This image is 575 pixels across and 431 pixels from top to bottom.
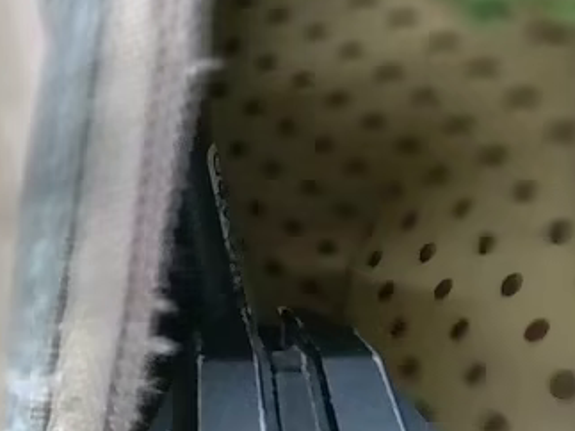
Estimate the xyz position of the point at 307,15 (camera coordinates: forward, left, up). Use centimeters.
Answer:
(12.6, -0.3, 3.5)

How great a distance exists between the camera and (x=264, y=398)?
6.9 cm

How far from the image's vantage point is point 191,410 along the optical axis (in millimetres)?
67

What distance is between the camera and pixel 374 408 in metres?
0.067

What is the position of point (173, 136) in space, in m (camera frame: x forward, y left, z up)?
(0.059, 0.010, 0.007)

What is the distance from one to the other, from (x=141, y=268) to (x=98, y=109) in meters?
0.014

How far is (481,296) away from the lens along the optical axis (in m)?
0.098

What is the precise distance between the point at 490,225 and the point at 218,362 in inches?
1.92

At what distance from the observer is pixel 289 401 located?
0.225ft

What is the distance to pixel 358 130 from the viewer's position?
0.126 metres

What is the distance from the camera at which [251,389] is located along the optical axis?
0.069m

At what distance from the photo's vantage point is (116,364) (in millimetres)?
58

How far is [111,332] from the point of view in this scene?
58 millimetres

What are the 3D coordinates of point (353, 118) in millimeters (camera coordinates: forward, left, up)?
(125, -11, 17)
